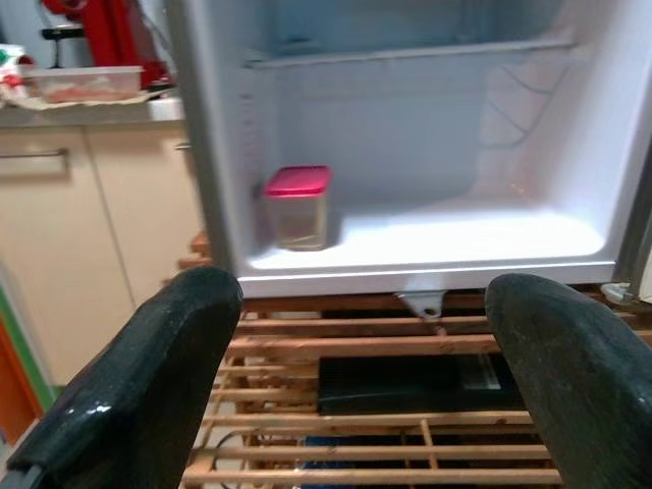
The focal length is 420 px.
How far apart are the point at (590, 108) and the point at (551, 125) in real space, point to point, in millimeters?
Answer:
70 millimeters
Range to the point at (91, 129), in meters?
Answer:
0.811 meters
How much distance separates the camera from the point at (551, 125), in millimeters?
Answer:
476 millimeters
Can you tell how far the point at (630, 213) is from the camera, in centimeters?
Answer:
37.7 centimeters
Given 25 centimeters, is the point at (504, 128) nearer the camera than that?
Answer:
nope
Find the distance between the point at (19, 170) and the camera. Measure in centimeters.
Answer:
84.8 centimeters
